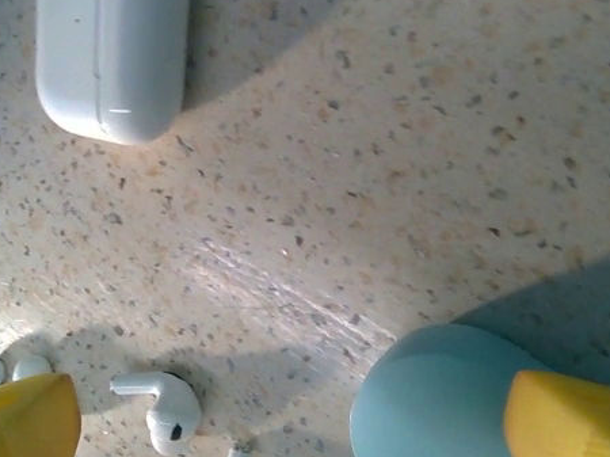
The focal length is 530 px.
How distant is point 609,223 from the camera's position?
0.108 m

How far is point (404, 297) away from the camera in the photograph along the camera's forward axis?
12.8 centimetres

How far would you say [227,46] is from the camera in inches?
5.31

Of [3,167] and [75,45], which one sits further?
[3,167]

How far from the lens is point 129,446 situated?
0.583 feet

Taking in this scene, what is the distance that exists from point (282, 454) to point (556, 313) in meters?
0.084

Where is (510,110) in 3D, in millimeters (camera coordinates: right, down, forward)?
(43, -25, 111)

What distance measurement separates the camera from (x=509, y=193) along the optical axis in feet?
0.375

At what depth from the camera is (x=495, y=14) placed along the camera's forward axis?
108mm

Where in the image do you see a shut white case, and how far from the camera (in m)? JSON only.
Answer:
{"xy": [111, 19], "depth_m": 0.121}

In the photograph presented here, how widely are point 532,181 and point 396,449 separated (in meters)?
0.062

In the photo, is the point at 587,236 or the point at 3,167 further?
the point at 3,167

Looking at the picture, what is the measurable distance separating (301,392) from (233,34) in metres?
0.096

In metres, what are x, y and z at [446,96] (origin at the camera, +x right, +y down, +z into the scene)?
(0.031, -0.029, 0.116)

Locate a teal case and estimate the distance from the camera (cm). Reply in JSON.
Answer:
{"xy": [446, 422], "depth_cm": 10.5}

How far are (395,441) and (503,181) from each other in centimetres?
5.9

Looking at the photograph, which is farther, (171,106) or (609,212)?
(171,106)

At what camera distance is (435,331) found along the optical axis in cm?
12.0

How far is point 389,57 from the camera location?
119mm
